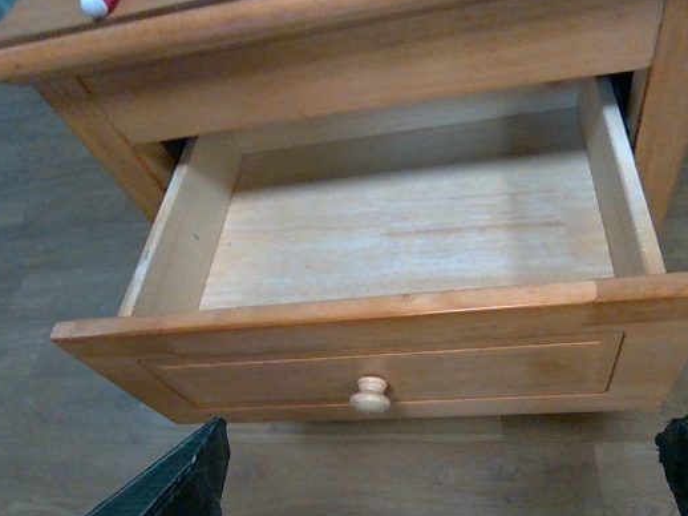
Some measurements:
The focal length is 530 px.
tool tip to the drawer located at column 404, row 246: 0.342 m
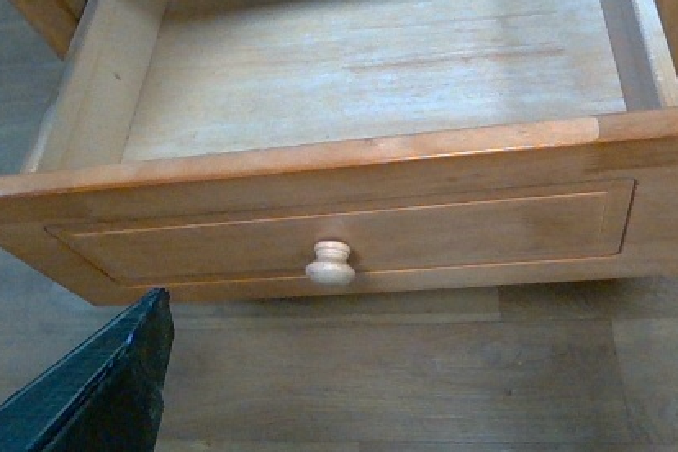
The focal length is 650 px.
tool tip to the pulled-out drawer located at column 338, row 161: 0.172 m
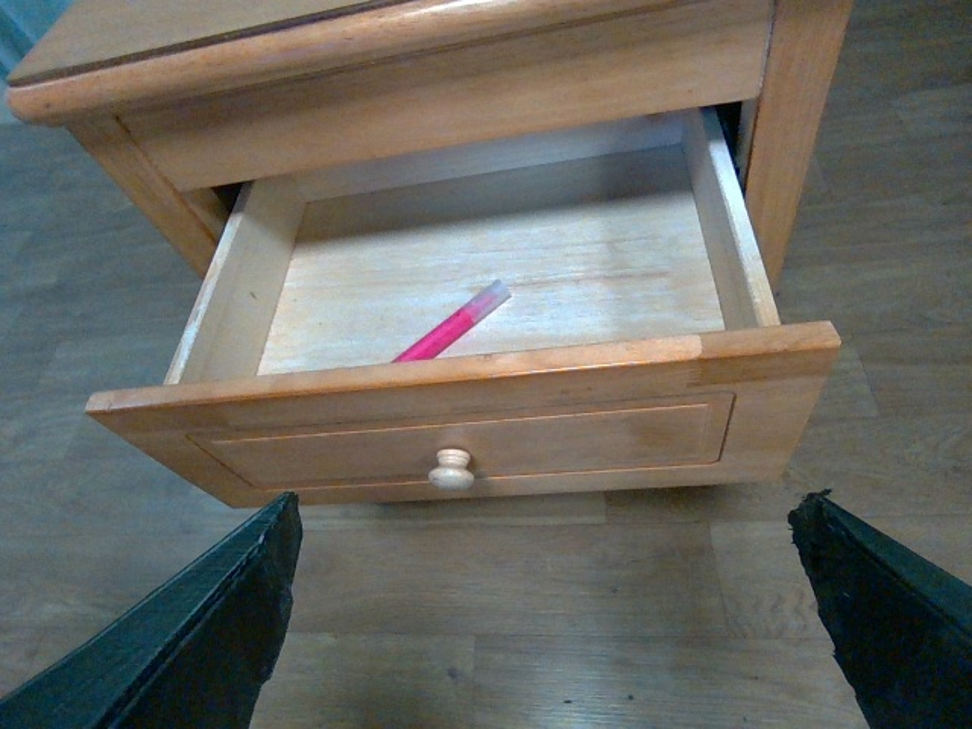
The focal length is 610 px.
tool tip to the round knob located at column 451, row 470: 0.224 m
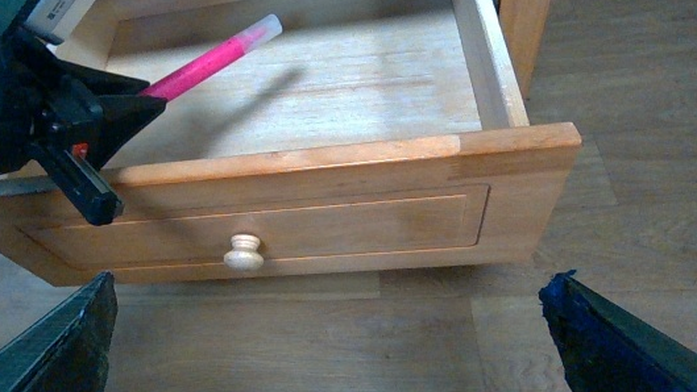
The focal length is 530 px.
tool tip to the marker located at column 218, row 61: 0.287 m
